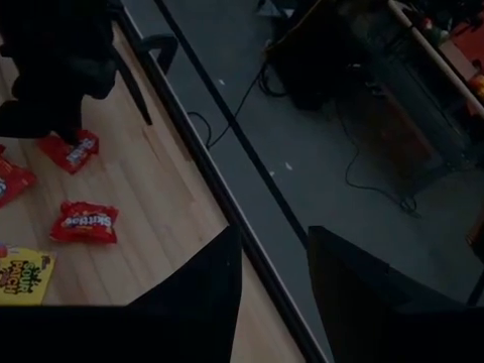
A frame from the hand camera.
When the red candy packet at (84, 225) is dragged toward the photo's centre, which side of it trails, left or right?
Left
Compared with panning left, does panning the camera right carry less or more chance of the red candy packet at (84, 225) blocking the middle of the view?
Less
